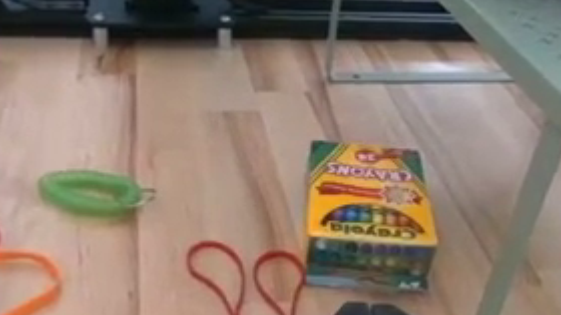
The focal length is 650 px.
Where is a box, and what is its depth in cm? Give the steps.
Pixel: (369, 213)
Edge pixels: (306, 212), (432, 219)
Span in pixels = √((432 − 306)² + (219 − 212)²) = 126 px
Physical span ≈ 7.4 cm
Depth = focal length × physical span ÷ span in pixels = 650 × 7.4 ÷ 126 = 38.2 cm
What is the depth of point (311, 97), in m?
0.532
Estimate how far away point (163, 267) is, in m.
0.361
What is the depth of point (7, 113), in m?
0.465
